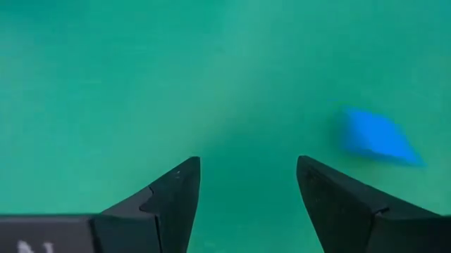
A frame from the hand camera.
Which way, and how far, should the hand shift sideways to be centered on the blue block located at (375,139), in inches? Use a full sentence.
In the left-right direction, the blue block located at (375,139) is displaced from the claw by 2.8in to the right.
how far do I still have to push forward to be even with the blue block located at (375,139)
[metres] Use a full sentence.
Ignoring sideways offset, the blue block located at (375,139) is ahead of the fingertips along the gripper's pointing direction by 0.017m.
